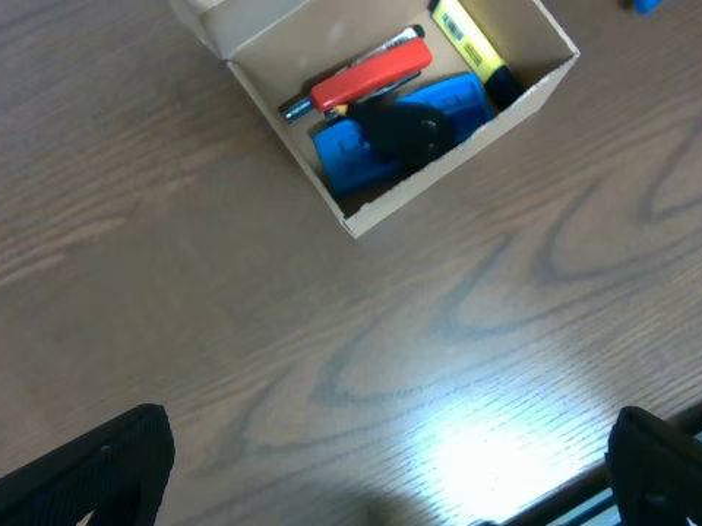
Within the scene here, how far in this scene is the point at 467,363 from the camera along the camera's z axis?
386 mm

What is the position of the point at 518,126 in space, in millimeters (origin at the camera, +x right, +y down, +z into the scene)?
(143, -116, 394)

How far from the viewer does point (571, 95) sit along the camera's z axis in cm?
39.1

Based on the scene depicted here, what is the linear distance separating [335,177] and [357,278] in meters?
0.085

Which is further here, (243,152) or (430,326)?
(243,152)

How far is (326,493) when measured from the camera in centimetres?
39.1

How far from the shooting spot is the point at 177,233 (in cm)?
41.9

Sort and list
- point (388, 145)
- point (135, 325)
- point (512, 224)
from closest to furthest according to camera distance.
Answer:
1. point (388, 145)
2. point (512, 224)
3. point (135, 325)

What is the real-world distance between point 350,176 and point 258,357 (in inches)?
6.66

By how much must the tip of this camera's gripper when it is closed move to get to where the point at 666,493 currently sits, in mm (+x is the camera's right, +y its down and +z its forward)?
(46, 4, -22)

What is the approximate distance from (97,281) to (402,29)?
1.117 ft

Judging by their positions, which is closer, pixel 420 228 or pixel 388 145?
pixel 388 145

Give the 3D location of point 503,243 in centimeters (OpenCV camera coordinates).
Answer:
(12.8, -1.6, 38.9)

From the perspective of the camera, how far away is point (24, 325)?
1.406 feet

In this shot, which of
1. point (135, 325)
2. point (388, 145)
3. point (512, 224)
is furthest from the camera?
point (135, 325)

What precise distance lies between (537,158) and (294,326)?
0.249m

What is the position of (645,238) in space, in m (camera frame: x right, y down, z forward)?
(0.245, -0.020, 0.377)

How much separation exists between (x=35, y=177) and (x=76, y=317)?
0.428 feet

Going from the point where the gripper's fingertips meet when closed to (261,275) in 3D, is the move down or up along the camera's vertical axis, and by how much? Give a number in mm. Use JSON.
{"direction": "up", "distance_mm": 23}

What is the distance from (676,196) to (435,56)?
236 millimetres

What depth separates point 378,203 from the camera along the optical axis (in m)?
0.323

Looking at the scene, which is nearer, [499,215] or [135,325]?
[499,215]

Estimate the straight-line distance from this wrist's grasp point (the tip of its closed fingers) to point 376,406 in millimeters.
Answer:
309

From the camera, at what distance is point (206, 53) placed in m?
0.428

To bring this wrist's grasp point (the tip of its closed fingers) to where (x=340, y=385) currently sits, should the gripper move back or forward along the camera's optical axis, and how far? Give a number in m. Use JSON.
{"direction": "forward", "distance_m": 0.301}

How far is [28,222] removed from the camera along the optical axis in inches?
17.10

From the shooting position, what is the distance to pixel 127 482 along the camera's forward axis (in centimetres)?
8.4
